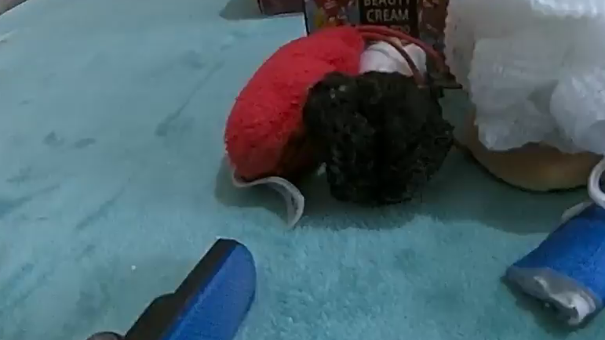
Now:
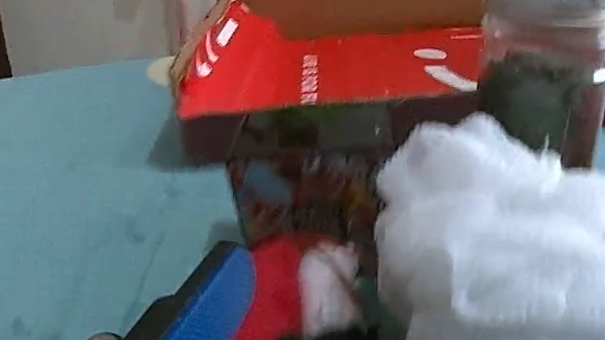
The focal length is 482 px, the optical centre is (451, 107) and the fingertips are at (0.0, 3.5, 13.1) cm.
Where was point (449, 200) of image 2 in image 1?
out of view
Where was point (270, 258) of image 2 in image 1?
[329, 36]
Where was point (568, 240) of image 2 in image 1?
out of view
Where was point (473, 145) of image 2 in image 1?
out of view
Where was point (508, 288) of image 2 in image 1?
out of view
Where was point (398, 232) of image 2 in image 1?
out of view
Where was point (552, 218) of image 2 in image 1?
out of view
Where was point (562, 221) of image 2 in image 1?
out of view
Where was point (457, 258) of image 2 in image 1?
out of view
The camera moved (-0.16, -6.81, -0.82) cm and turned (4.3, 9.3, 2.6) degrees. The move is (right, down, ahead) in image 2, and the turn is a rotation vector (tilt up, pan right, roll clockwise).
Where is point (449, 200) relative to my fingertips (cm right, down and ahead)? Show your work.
Match in image 1: out of view, so can't triangulate
Estimated depth ≈ 13.6 cm
Right of the camera = (x - centre x) * depth / focal length = (449 - 451) * 13.6 / 482 = -0.1 cm
Down from the camera = (y - centre y) * depth / focal length = (200 - 107) * 13.6 / 482 = 2.6 cm
Offset = (right, down, depth) - fingertips = (-0.1, 2.6, 13.6) - (0.0, 3.5, 13.1) = (-0.1, -0.9, 0.5) cm
Is that point where the fingertips would close? maybe
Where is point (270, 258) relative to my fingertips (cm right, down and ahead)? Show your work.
Match in image 1: (329, 36)
Lens distortion: too large to triangulate
Estimated depth ≈ 16.7 cm
Right of the camera ≈ -6.9 cm
Down from the camera ≈ 5.8 cm
Offset = (right, down, depth) - fingertips = (-6.9, 5.8, 16.7) - (0.0, 3.5, 13.1) = (-6.9, 2.3, 3.6) cm
Is that point where the fingertips would close? no
